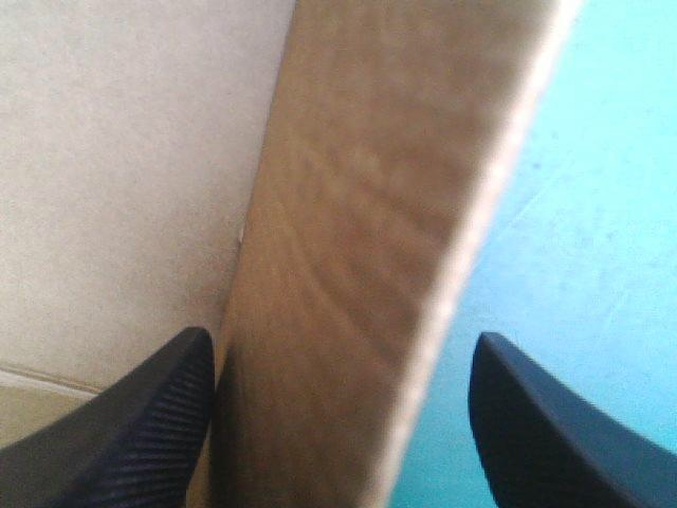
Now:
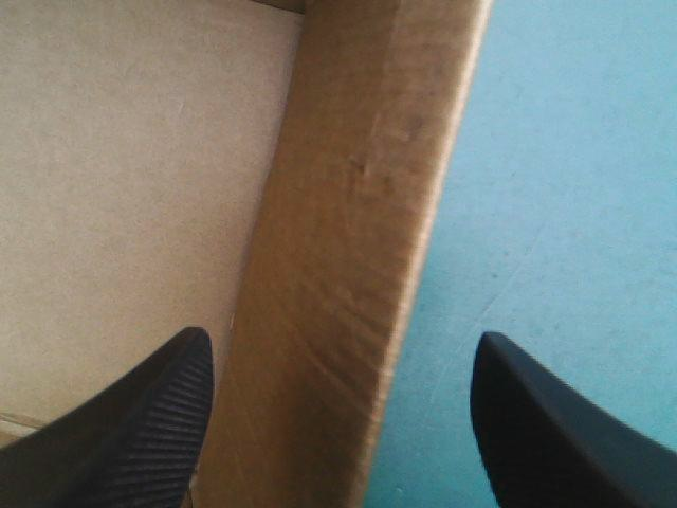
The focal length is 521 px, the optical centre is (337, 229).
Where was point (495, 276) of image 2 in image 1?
[537, 167]
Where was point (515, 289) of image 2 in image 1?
[562, 185]
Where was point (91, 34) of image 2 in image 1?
out of view
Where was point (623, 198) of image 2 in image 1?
out of view
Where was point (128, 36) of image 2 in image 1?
out of view
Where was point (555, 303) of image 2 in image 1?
[612, 204]
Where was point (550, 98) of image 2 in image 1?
out of view
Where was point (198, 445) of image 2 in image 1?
on the gripper
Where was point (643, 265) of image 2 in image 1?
out of view
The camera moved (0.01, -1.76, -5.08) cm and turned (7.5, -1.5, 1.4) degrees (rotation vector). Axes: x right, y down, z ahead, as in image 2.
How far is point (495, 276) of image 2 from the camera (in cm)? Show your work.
In image 1: (537, 167)
Lens distortion: small
Without the rotation = (537, 167) rotated by (-7.5, 1.5, -1.4) degrees = (550, 230)
Shift in x = 550 - 495 = 55 px
Pixels from centre = 550 - 337 = 213 px
Depth = (focal length * move right - pixels from centre * move ahead) / shift = (521 * 0.01 - 213 * (-5.08)) / 55 = (5.21 - (-1082.04)) / 55 = 1087.25 / 55 = 19.8 cm
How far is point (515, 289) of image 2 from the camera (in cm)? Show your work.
In image 1: (562, 185)
Lens distortion: small
Without the rotation = (562, 185) rotated by (-7.5, 1.5, -1.4) degrees = (577, 248)
Shift in x = 577 - 515 = 62 px
Pixels from centre = 577 - 337 = 240 px
Depth = (focal length * move right - pixels from centre * move ahead) / shift = (521 * 0.01 - 240 * (-5.08)) / 62 = (5.21 - (-1219.2)) / 62 = 1224.41 / 62 = 19.7 cm
